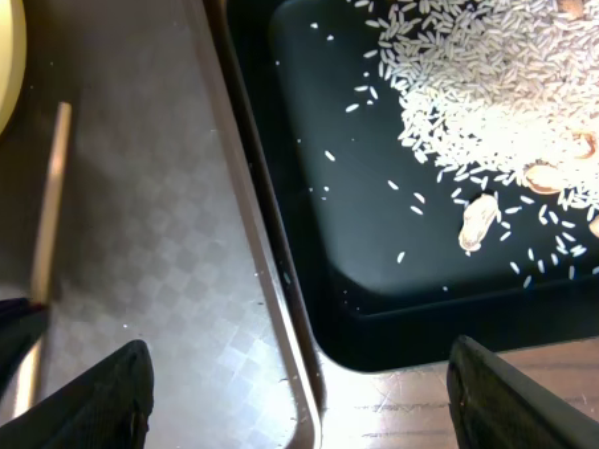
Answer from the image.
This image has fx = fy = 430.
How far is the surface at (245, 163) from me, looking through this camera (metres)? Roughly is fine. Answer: Estimated at 0.22 m.
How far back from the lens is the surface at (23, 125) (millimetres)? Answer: About 239 mm.
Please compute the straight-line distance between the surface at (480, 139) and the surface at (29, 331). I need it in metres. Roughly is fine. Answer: Estimated: 0.26 m.
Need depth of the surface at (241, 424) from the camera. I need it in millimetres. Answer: It's about 254 mm away.
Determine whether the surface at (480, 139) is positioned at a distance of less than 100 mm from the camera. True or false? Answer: false
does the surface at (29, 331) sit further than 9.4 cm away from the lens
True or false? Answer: true
